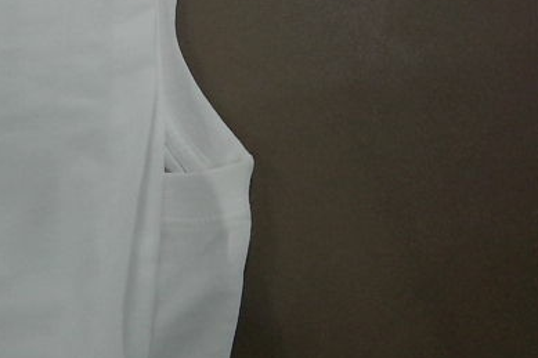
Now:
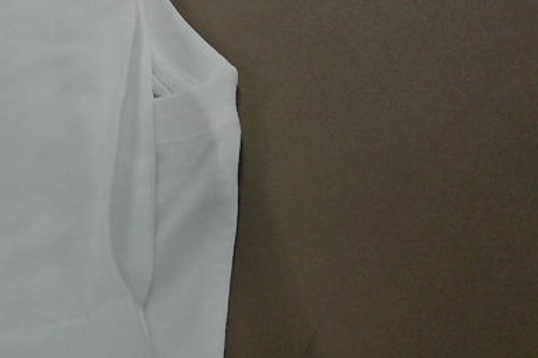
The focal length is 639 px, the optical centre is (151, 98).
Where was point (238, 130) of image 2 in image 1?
[249, 223]
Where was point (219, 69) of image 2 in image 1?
[235, 155]
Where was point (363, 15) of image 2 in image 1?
[382, 126]
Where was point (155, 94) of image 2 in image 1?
[166, 169]
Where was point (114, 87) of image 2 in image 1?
[124, 154]
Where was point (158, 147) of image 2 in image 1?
[164, 225]
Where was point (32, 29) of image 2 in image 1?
[40, 72]
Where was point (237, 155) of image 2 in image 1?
[245, 249]
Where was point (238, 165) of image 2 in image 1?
[244, 258]
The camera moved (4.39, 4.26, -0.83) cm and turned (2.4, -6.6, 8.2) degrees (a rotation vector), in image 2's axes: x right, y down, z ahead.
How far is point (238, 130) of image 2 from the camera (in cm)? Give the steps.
Match in image 1: (249, 223)
Lens distortion: small
With the camera's turn undone = (249, 223) rotated by (-2.4, 6.6, -8.2) degrees = (347, 233)
Shift in x = 347 - 238 = 109 px
Pixels from centre = 347 - 151 = 196 px
Depth = (focal length × move right - pixels from centre × move ahead) / shift = (639 × 4.39 - 196 × (-0.83)) / 109 = (2805.21 - (-162.68)) / 109 = 2967.89 / 109 = 27.2 cm
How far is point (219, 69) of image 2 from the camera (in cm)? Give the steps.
Match in image 1: (235, 155)
Lens distortion: small
With the camera's turn undone = (235, 155) rotated by (-2.4, 6.6, -8.2) degrees = (321, 165)
Shift in x = 321 - 219 = 102 px
Pixels from centre = 321 - 151 = 170 px
Depth = (focal length × move right - pixels from centre × move ahead) / shift = (639 × 4.39 - 170 × (-0.83)) / 102 = (2805.21 - (-141.1)) / 102 = 2946.31 / 102 = 28.9 cm
